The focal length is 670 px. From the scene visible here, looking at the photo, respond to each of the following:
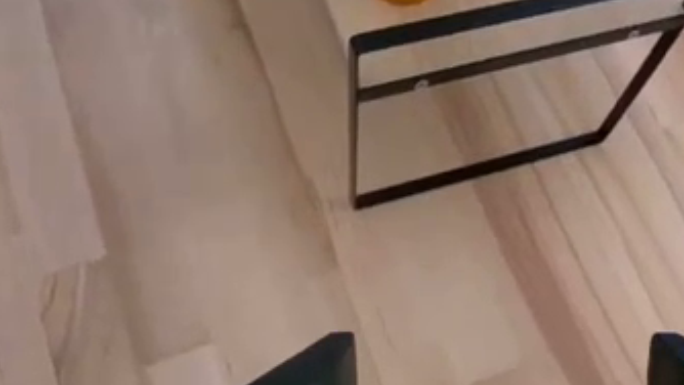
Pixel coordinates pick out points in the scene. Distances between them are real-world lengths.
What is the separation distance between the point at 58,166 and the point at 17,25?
12.3 centimetres

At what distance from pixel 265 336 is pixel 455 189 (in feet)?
0.554

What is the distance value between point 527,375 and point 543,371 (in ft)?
0.039

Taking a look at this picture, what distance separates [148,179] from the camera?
48.6cm

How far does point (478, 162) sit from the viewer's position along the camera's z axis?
0.491 metres

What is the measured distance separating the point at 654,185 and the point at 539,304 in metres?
0.137

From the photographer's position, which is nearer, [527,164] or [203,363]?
[203,363]

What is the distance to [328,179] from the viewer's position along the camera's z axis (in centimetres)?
48.6

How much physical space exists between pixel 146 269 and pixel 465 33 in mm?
263

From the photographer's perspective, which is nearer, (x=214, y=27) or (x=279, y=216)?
(x=279, y=216)

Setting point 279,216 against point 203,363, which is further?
point 279,216

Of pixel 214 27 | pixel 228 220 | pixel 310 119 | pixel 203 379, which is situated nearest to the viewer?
pixel 203 379

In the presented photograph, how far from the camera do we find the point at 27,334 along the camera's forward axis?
1.451ft

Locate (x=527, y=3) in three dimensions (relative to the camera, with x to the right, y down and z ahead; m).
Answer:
(0.092, -0.093, 0.326)

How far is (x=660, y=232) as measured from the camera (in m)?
0.467

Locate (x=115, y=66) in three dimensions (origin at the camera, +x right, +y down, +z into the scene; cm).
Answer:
(-16.1, -9.0, 52.4)

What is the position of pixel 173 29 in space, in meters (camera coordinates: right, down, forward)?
(-0.123, -0.121, 0.537)

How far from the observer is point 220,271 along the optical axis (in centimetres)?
45.8

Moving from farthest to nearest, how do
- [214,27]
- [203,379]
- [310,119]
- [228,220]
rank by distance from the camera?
[214,27] > [310,119] > [228,220] > [203,379]

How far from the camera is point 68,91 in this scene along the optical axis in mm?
515

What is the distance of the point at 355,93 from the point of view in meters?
0.341

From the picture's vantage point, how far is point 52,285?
1.495 ft

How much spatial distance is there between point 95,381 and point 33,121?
0.626 feet
